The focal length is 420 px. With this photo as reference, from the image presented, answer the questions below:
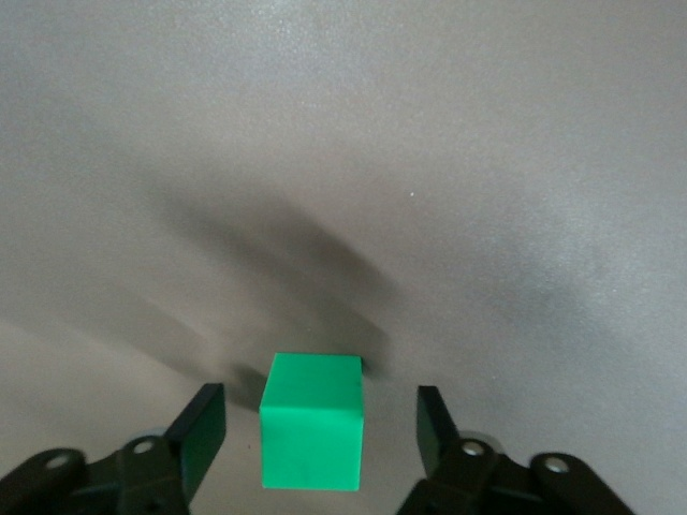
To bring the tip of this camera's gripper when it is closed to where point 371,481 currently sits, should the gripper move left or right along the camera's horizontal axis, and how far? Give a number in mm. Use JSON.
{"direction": "right", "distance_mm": 21}

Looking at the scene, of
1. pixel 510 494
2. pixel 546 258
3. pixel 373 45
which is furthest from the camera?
pixel 546 258

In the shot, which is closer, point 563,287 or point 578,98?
point 578,98

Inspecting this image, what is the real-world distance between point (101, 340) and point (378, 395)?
0.108 meters

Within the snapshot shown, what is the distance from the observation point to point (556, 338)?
15.5 cm

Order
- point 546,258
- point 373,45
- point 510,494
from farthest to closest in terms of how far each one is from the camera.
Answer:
point 546,258 → point 373,45 → point 510,494

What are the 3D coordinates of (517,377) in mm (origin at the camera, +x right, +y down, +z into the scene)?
(66, 45, 161)

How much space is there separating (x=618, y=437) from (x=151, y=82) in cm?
21.9

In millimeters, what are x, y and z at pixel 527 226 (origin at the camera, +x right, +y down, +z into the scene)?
(62, -12, 141)

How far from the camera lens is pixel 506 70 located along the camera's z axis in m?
0.125

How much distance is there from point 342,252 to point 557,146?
0.255 feet

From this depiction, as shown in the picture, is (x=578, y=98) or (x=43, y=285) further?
(x=43, y=285)

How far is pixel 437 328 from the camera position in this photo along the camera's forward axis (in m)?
0.154

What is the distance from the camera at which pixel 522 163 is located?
13.4 centimetres

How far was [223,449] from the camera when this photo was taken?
0.172 meters

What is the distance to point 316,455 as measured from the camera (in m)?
0.125

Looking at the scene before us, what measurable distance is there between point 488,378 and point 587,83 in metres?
0.107

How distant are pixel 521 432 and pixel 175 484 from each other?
13.7 cm

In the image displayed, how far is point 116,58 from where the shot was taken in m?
0.124

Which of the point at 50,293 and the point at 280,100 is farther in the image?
the point at 50,293

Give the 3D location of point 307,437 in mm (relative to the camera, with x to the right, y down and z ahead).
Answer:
(-12, 52, 123)

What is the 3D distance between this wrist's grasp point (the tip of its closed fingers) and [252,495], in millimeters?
53

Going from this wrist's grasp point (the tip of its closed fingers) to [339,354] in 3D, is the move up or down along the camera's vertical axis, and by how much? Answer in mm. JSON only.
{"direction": "up", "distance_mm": 27}

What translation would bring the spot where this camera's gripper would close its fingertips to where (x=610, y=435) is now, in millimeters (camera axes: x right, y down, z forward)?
(119, 9, 6)

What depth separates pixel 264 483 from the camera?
0.129 m

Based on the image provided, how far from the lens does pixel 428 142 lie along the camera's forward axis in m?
0.132
